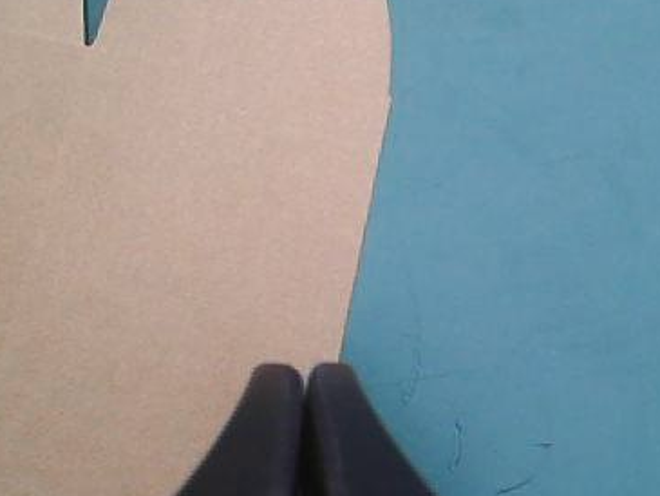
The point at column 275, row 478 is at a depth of 9.0 cm.
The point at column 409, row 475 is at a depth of 9.1 cm.
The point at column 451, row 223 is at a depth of 27.7 cm.
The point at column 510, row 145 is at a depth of 28.2 cm.
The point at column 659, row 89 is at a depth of 28.6 cm.
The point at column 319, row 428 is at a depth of 10.1 cm.
